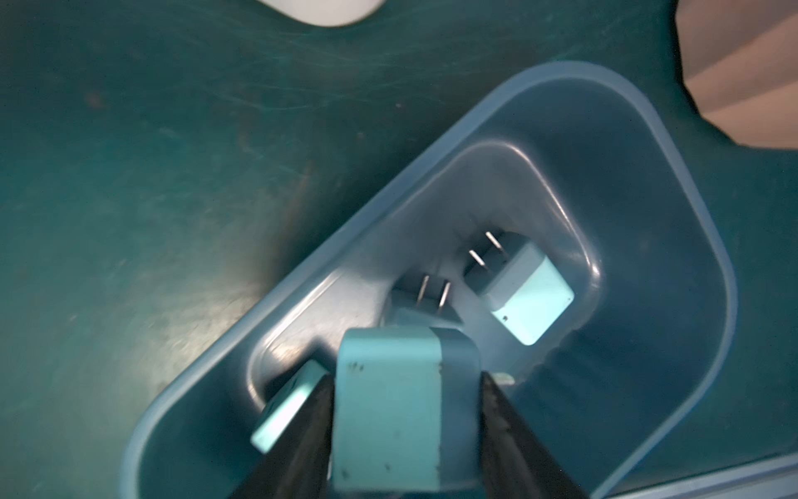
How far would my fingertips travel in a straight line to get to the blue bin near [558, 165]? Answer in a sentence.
The gap between the jaw tips and the blue bin is about 14.3 centimeters.
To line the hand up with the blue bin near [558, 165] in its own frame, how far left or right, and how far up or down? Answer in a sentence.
In the end effector's frame, pointing the fingers straight at the blue bin near [558, 165] calls for a shift of 8.7 centimeters to the right and 5.0 centimeters up.
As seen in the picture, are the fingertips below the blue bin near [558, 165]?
Yes.
